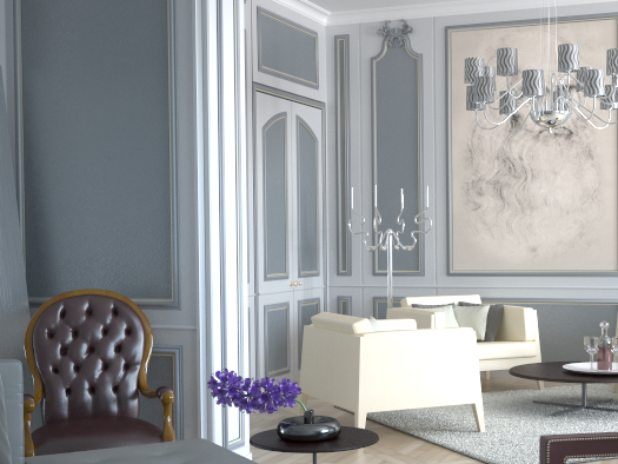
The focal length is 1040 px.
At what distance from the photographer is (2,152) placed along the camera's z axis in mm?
4572

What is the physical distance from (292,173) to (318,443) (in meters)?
4.44

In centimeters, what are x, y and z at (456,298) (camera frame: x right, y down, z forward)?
(103, 46, 722)

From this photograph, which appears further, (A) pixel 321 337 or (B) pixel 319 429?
(A) pixel 321 337

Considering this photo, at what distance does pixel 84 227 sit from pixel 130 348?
2.05 feet

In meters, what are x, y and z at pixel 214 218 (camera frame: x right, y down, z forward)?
(-0.39, -0.06, 4.38)

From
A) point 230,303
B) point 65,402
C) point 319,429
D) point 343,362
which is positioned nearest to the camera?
point 319,429

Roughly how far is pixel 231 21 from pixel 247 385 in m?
1.85

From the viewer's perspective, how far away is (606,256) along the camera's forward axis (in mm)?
7217

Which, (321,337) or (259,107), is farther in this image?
(259,107)

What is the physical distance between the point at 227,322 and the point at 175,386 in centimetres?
35

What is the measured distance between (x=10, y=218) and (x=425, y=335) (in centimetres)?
208

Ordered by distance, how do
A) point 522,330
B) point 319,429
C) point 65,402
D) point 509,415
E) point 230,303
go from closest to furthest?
point 319,429 < point 65,402 < point 230,303 < point 509,415 < point 522,330

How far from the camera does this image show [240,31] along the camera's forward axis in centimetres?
461

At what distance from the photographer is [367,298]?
26.1 ft

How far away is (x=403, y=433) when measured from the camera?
213 inches

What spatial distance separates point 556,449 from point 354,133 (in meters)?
5.33

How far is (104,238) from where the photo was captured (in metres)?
4.55

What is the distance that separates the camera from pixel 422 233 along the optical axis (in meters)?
7.76

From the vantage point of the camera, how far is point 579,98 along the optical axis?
730 centimetres

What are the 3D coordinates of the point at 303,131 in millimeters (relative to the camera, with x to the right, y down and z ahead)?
(-39, -736, 7699)

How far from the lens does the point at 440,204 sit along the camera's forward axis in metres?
7.71

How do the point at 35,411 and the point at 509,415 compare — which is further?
the point at 509,415
